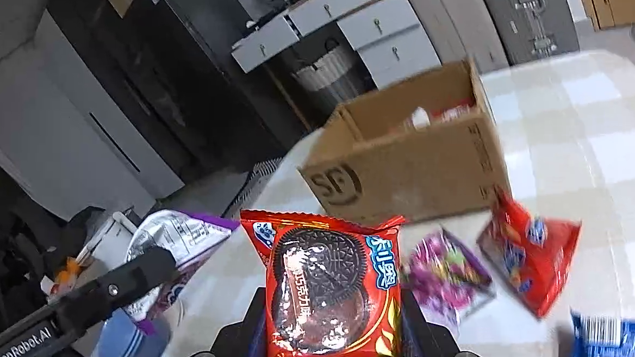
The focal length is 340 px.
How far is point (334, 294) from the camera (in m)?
0.10
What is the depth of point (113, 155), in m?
2.95
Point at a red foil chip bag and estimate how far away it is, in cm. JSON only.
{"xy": [331, 272], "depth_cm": 10.0}
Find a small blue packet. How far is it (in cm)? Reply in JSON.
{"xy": [603, 338], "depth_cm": 14.8}
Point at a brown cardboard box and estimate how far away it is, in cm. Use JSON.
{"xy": [371, 171], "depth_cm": 33.1}
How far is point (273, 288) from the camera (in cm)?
9.8
